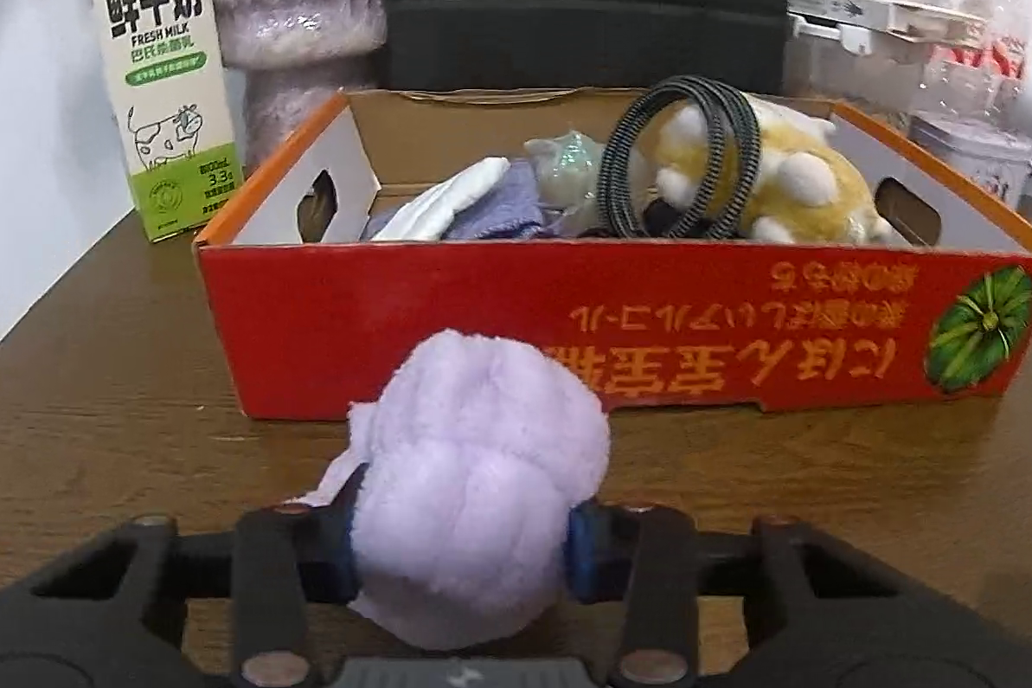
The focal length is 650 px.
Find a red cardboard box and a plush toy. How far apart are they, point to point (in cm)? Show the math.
Red cardboard box: pixel (319, 318), depth ≈ 19.7 cm
Plush toy: pixel (482, 442), depth ≈ 11.3 cm
Gap across the image ≈ 5.3 cm
Depth gap = 19.7 - 11.3 = 8.4 cm
Total distance = sqrt(gap across the image^2 + depth gap^2) = sqrt(5.3^2 + 8.4^2) = 9.9 cm
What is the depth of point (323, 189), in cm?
31.3
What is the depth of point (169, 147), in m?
0.354
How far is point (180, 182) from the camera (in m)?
0.367
